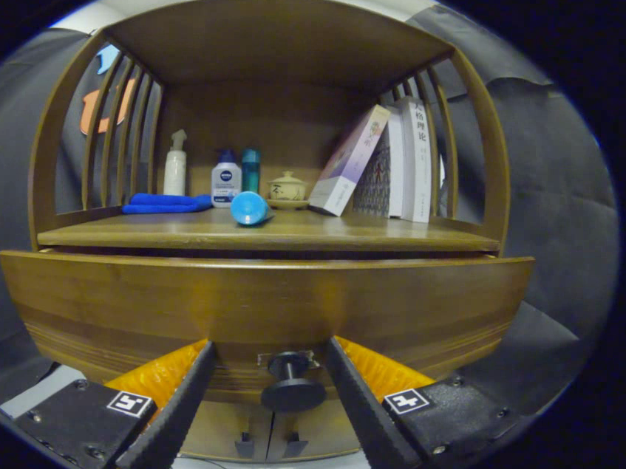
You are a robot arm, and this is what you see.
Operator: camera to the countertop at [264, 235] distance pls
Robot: 162 millimeters
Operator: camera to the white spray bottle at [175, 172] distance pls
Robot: 397 millimeters
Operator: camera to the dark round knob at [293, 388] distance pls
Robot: 98 millimeters
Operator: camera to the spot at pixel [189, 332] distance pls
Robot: 124 millimeters
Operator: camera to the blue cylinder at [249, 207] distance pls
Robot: 195 millimeters
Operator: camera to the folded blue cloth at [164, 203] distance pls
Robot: 323 millimeters
